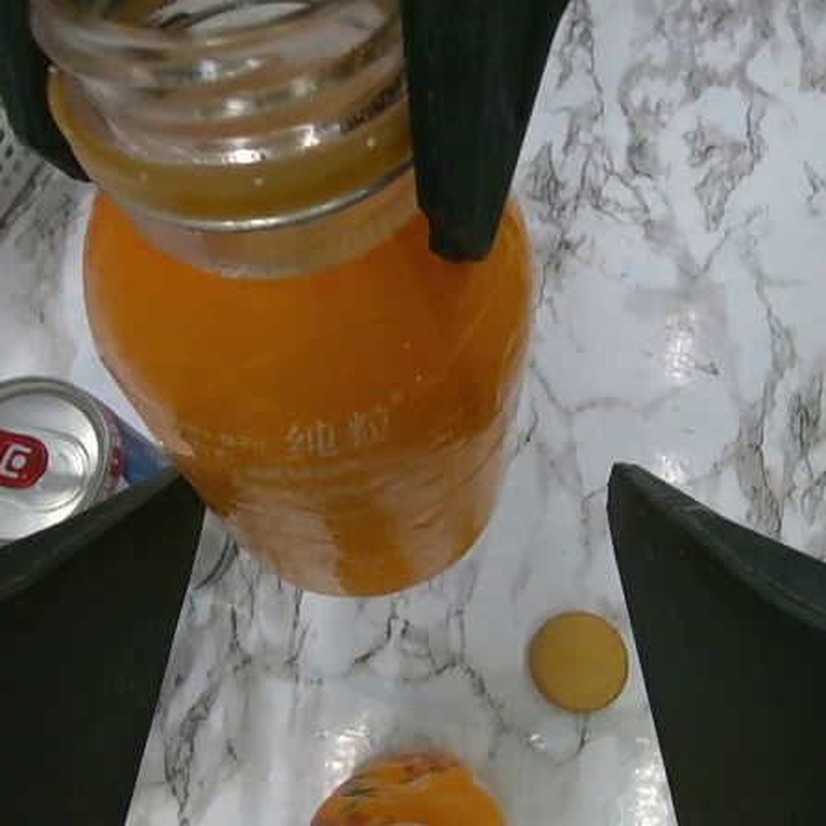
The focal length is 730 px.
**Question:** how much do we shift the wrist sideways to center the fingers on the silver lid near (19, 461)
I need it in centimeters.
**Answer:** 10.8 cm to the left, approximately.

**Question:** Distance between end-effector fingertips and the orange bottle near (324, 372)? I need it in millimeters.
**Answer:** 74 mm.

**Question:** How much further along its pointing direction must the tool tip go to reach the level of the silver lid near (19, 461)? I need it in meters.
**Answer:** Around 0.032 m to go.

